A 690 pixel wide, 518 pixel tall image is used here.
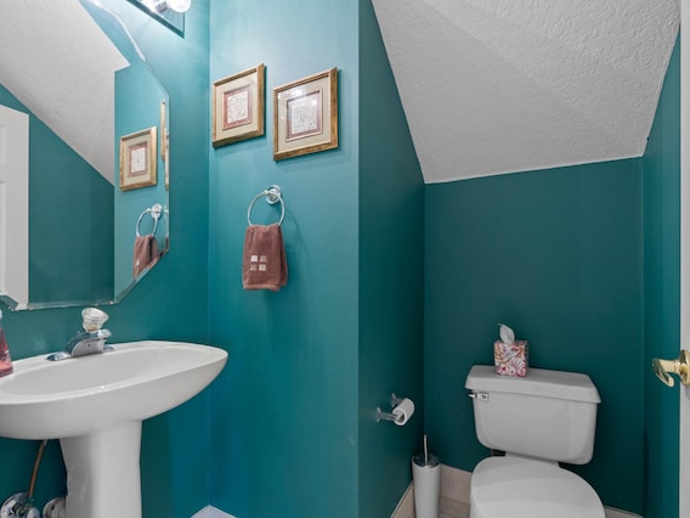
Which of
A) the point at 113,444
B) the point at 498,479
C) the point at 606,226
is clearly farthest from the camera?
the point at 606,226

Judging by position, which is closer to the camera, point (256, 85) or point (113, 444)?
point (113, 444)

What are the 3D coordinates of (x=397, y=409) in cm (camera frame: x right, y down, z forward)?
(19, 56, 132)

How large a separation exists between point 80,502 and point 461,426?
1526 millimetres

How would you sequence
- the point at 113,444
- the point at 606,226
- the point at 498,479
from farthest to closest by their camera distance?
the point at 606,226
the point at 498,479
the point at 113,444

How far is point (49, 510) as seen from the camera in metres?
0.98

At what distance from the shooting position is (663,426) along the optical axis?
3.67ft

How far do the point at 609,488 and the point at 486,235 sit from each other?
1.18 metres

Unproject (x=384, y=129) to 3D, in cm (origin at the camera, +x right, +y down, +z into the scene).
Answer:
(15, -50, 138)

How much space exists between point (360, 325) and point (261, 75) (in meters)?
1.01

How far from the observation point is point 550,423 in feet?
4.56

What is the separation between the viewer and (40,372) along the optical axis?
0.90 m

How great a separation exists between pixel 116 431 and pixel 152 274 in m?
0.56

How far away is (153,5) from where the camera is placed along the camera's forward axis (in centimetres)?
129

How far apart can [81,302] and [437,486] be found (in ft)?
5.20

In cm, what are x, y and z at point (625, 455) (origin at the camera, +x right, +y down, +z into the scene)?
(116, 81, 151)

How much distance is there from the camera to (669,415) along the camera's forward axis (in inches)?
41.2

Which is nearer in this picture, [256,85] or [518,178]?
[256,85]

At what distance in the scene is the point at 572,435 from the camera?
4.47 feet

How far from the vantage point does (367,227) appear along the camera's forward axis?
48.9 inches

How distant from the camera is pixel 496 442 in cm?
148

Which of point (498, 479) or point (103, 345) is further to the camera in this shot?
point (498, 479)

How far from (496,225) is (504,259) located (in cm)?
17
